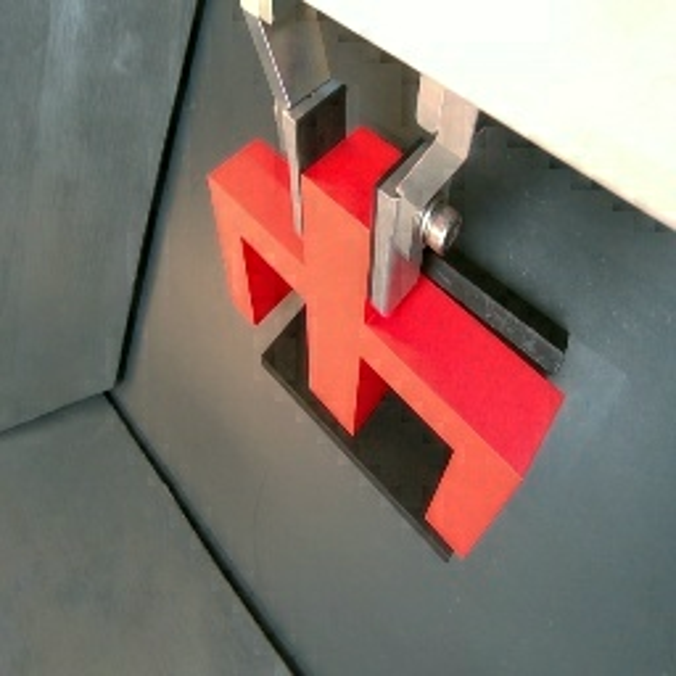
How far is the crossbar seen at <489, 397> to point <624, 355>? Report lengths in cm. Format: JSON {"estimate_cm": 7.8}
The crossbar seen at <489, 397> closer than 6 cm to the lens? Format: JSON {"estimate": false}
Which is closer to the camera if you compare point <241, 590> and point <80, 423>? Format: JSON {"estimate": "point <241, 590>"}
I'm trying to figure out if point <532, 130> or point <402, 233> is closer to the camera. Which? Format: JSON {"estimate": "point <532, 130>"}
